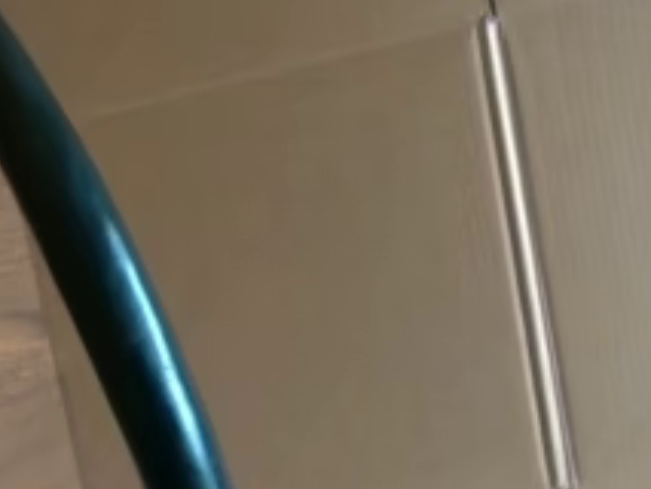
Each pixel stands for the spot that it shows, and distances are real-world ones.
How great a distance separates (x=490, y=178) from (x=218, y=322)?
0.261m

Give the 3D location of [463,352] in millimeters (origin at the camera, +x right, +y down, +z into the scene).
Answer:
(111, 89, 811)

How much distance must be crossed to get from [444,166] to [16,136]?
0.744 m

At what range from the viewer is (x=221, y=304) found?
2.831 feet

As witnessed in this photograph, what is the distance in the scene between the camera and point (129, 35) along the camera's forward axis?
86.7 cm

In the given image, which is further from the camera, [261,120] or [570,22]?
[261,120]

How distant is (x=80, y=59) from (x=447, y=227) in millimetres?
354

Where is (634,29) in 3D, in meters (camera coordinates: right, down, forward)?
(0.224, -0.155, 0.759)

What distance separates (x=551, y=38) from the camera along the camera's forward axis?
77.5 cm

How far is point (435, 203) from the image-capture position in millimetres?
808

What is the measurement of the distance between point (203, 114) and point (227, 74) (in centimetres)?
3.9

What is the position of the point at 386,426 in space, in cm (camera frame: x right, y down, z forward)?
(5.1, 15.4, 83.3)

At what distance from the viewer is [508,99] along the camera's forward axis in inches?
30.98

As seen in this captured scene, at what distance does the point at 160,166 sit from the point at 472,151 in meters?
0.267

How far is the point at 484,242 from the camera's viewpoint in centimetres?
80.0

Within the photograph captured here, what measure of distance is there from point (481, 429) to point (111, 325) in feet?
2.529

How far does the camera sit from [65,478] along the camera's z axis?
88.6 cm

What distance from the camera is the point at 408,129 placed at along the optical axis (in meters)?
0.810

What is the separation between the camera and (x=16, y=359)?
2.786 feet
